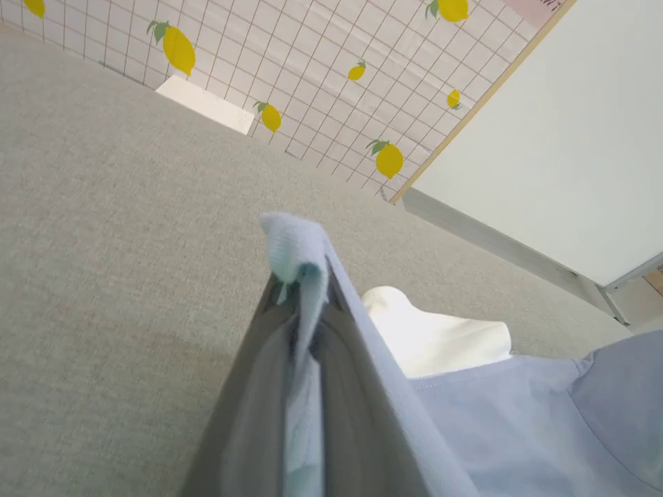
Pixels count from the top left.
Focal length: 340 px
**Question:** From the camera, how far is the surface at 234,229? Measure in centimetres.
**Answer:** The surface at 234,229 sits 25.8 centimetres from the camera.

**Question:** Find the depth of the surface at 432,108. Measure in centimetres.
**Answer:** In this image, the depth of the surface at 432,108 is roughly 82.3 centimetres.

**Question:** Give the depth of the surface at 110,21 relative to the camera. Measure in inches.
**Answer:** Relative to the camera, the surface at 110,21 sits at a depth of 26.2 inches.

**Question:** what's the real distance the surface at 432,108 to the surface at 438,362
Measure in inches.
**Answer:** The surface at 438,362 lies at a distance from the surface at 432,108 of about 28.0 inches.

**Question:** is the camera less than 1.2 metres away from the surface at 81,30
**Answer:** Yes

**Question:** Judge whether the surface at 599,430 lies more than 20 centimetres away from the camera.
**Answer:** Yes

